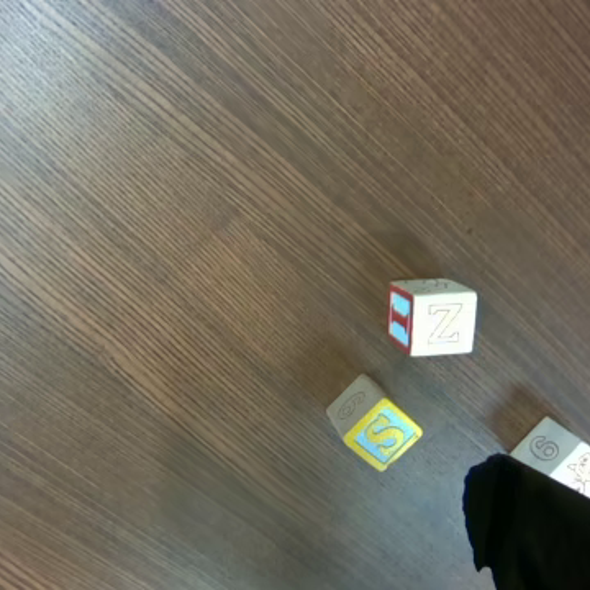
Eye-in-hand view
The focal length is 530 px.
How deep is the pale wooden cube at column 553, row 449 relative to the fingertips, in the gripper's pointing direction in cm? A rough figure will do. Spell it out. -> Fourteen centimetres
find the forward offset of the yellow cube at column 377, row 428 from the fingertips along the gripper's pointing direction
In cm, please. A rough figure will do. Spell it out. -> Thirteen centimetres
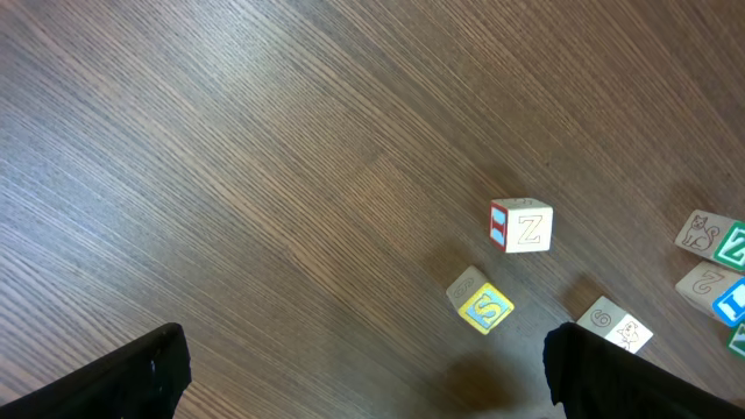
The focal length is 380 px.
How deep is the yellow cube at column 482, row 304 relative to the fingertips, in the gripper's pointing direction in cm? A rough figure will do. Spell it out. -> Thirteen centimetres
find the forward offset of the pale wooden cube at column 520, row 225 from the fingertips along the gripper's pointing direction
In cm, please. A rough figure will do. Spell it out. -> Fourteen centimetres
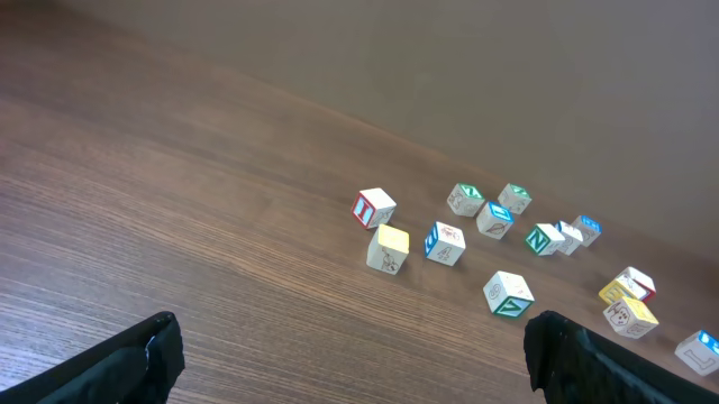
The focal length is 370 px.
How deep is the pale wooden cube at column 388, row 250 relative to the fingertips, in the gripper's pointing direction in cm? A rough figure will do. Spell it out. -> Twenty centimetres
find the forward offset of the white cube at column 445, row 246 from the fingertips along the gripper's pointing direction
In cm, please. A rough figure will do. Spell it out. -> Twenty-four centimetres
